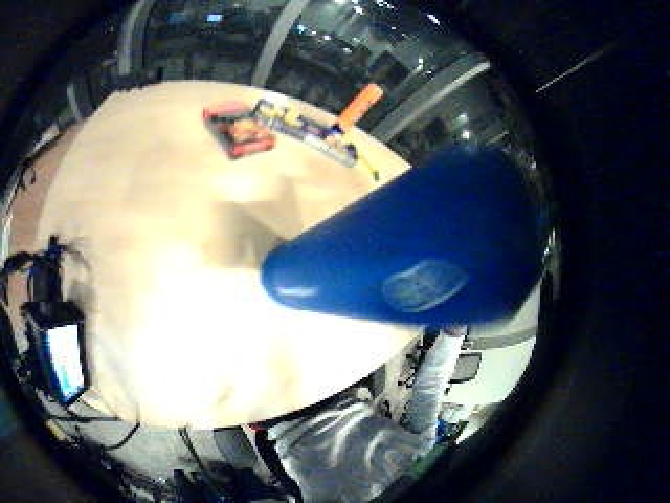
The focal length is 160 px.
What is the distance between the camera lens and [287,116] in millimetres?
264
